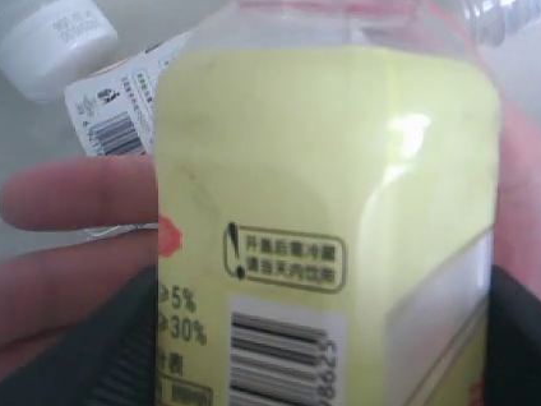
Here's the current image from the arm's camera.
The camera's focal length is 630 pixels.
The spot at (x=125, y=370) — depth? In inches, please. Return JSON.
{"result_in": 3.8}
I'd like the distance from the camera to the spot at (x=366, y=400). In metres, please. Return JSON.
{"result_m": 0.084}
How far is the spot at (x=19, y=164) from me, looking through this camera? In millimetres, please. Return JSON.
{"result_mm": 275}
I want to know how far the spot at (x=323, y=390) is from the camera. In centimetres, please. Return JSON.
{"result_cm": 8.4}
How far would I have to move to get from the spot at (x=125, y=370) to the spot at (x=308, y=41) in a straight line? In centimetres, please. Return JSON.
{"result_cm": 5.4}
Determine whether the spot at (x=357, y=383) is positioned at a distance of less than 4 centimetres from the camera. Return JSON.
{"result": false}
